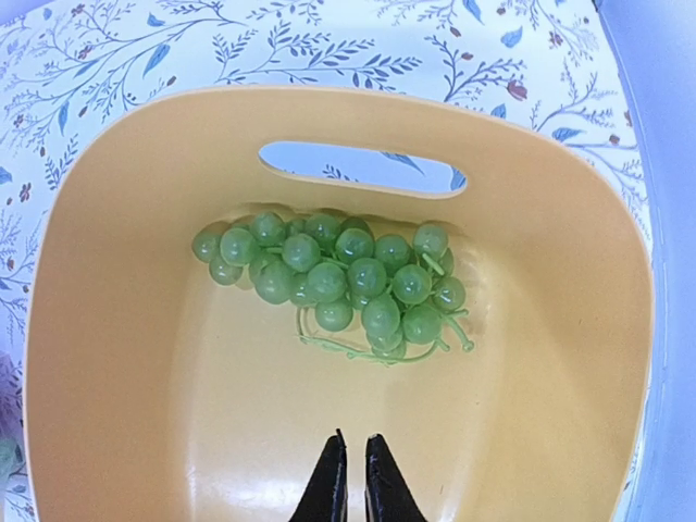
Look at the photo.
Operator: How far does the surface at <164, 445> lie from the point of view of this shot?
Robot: Approx. 18.6 centimetres
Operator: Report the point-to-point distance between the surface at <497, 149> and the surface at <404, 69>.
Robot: Approx. 14.5 centimetres
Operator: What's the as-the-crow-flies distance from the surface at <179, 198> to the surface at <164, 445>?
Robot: Approx. 14.8 centimetres
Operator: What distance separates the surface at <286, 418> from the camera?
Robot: Approx. 20.3 centimetres
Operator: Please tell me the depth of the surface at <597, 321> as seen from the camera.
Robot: Approx. 12.4 centimetres
